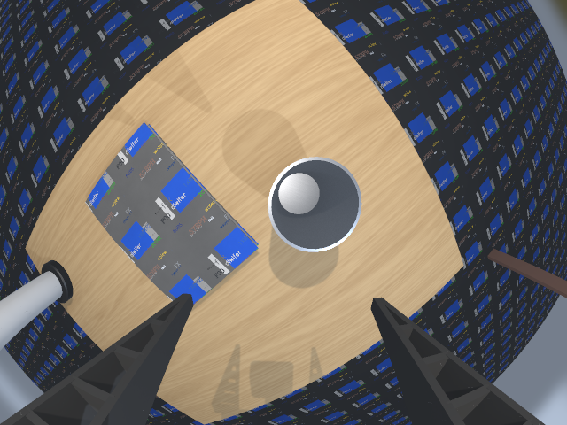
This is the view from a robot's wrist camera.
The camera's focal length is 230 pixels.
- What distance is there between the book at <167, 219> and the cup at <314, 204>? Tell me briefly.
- The distance separating the book at <167, 219> and the cup at <314, 204> is roughly 20.4 cm.
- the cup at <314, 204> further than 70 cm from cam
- Nope.
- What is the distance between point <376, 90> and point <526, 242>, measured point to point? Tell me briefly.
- Going straight from point <376, 90> to point <526, 242> covers 251.8 cm.
